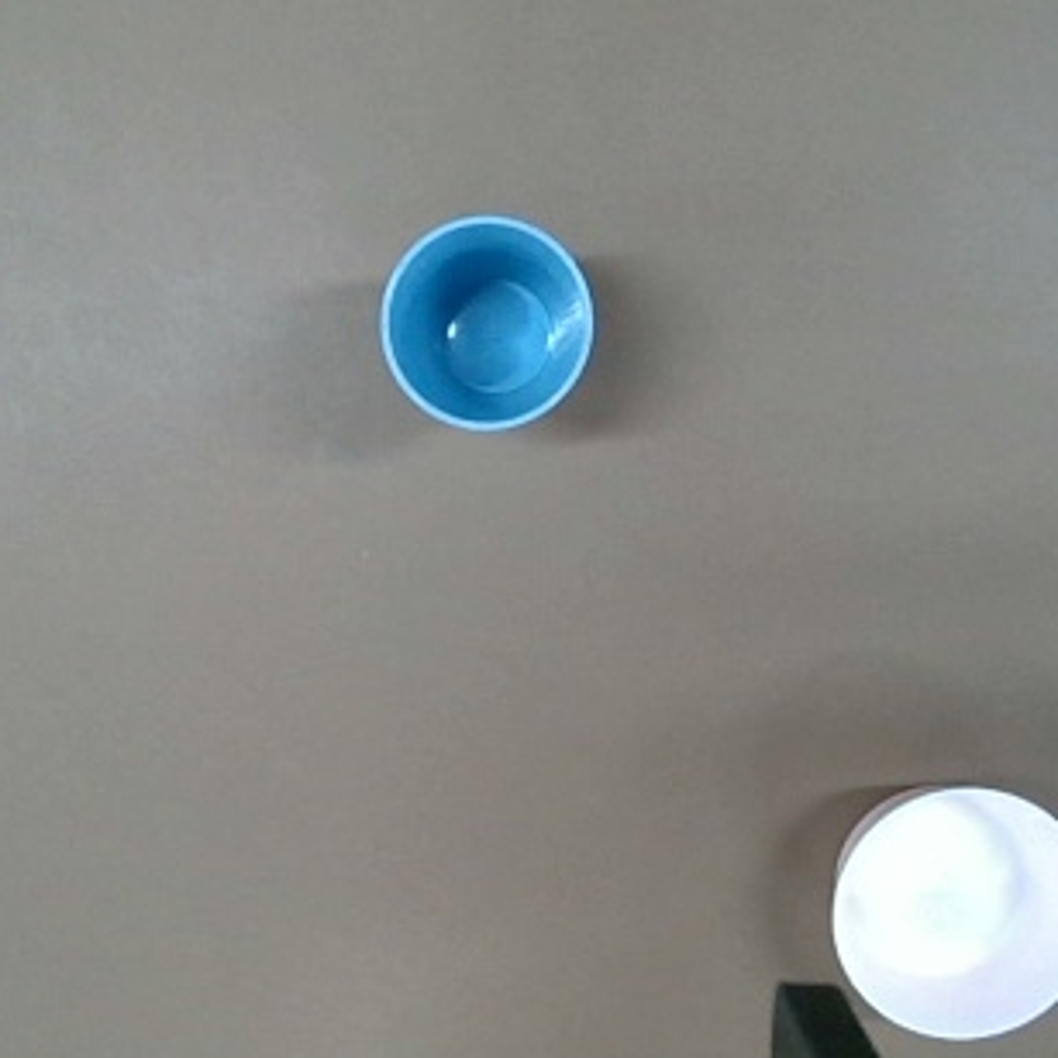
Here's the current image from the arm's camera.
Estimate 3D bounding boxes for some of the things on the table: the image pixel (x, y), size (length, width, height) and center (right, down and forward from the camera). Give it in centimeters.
blue cup: [487, 322], [8.3, 8.3, 8.8], [-1.8, -8.5, 58.0] cm

